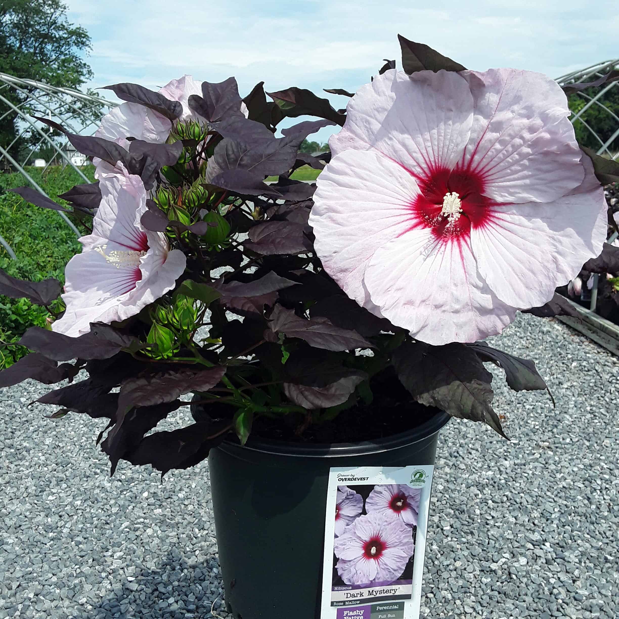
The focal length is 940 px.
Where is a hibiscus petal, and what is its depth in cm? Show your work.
Pixel: (359, 213)
Edges: (340, 285), (377, 153)
Size in pixels = √((377 − 340)² + (285 − 153)²) = 137 px
Physical size ≈ 10.5 cm
Distance = focal length × physical size ÷ size in pixels = 940 × 10.5 ÷ 137 = 72.0 cm
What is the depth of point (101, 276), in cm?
74.8
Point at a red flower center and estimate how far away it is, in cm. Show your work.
Pixel: (451, 203)
Edges: (412, 208), (491, 200)
Size in pixels = √((491 − 412)² + (208 − 200)²) = 79 px
Physical size ≈ 6.4 cm
Distance = focal length × physical size ÷ size in pixels = 940 × 6.4 ÷ 79 = 76.2 cm
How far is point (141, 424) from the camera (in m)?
0.79
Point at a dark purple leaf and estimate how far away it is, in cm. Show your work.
Pixel: (260, 147)
Edges: (214, 154), (329, 123)
Size in pixels = √((329 − 214)² + (154 − 123)²) = 119 px
Physical size ≈ 9.5 cm
Distance = focal length × physical size ÷ size in pixels = 940 × 9.5 ÷ 119 = 75.0 cm
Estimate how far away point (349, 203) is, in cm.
71.8
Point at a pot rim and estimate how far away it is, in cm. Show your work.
Pixel: (341, 447)
Edges: (217, 447), (449, 419)
Size in pixels = √((449 − 217)² + (447 − 419)²) = 234 px
Physical size ≈ 21.6 cm
Distance = focal length × physical size ÷ size in pixels = 940 × 21.6 ÷ 234 = 86.8 cm
